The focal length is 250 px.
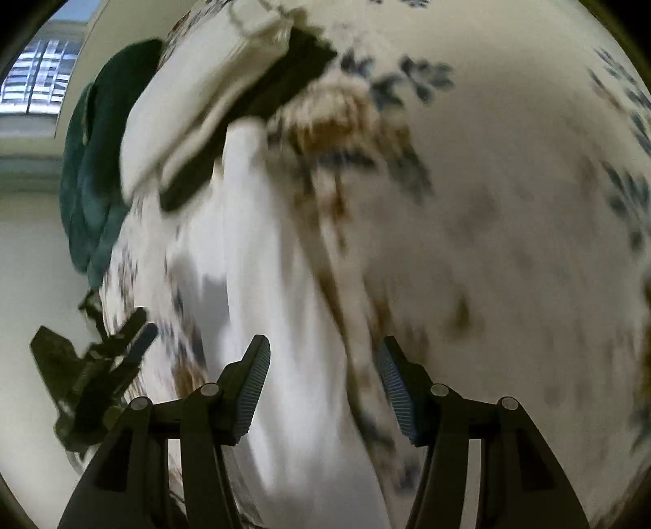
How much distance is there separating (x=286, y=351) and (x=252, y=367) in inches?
4.93

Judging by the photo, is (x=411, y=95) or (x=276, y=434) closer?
(x=411, y=95)

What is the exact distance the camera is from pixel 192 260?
0.329 m

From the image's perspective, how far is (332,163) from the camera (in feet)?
0.678

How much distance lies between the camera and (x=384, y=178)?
0.183 metres

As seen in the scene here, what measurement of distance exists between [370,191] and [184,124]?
8.00 inches

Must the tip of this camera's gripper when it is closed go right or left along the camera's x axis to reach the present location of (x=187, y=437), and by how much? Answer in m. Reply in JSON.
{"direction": "left", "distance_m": 0.039}

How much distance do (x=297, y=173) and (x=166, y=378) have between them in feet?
1.531

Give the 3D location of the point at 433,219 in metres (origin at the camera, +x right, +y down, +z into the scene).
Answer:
(0.078, -0.038, 0.166)

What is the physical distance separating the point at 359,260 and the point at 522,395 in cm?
17.4

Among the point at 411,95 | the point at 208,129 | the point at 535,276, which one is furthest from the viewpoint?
the point at 208,129

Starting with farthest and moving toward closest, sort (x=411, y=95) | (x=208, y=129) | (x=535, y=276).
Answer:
(x=208, y=129) > (x=411, y=95) > (x=535, y=276)

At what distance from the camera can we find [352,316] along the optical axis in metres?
0.203

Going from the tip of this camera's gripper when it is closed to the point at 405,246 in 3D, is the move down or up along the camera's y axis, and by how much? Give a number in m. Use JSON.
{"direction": "up", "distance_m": 0.055}

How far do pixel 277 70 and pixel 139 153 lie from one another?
0.206m

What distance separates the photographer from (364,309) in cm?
19.7

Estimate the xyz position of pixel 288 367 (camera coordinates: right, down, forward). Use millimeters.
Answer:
(-34, 87, 213)

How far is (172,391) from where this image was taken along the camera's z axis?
1.284 ft

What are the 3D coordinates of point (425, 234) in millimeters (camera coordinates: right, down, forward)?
(73, -28, 169)

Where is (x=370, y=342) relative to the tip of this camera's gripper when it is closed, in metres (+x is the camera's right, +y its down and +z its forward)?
(0.036, 0.021, 0.066)

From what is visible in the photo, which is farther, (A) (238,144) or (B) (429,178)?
(A) (238,144)

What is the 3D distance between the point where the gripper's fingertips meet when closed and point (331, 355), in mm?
83

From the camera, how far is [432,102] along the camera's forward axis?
0.504ft

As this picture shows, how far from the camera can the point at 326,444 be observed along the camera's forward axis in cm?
20.3

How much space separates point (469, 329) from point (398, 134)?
6.25 inches

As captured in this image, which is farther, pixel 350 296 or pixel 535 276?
pixel 350 296

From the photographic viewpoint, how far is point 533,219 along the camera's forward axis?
0.125 m
